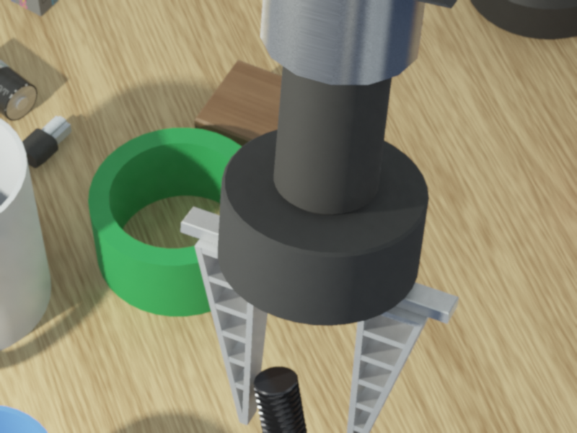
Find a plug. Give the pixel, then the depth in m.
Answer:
[45, 141], 1.252 m

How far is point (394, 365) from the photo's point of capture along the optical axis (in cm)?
85.8

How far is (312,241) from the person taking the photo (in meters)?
0.802

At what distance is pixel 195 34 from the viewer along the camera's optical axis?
1319mm

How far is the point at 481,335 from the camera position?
3.839 ft

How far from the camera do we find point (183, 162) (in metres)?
1.214

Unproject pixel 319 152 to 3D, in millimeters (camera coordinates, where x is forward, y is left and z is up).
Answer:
(791, -12, 24)

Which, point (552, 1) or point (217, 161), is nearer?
point (217, 161)

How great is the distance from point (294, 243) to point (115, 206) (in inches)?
16.29

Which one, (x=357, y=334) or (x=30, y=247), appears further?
(x=30, y=247)

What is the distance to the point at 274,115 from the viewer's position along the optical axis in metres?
1.233

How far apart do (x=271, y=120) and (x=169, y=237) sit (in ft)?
0.297

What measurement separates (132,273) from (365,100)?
40.8 centimetres

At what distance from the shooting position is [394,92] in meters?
1.284

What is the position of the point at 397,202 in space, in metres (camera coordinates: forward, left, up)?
(0.823, -0.043, 0.005)

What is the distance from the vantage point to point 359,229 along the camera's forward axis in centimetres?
80.9

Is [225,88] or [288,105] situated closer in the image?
[288,105]

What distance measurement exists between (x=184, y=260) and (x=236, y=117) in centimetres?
12.0
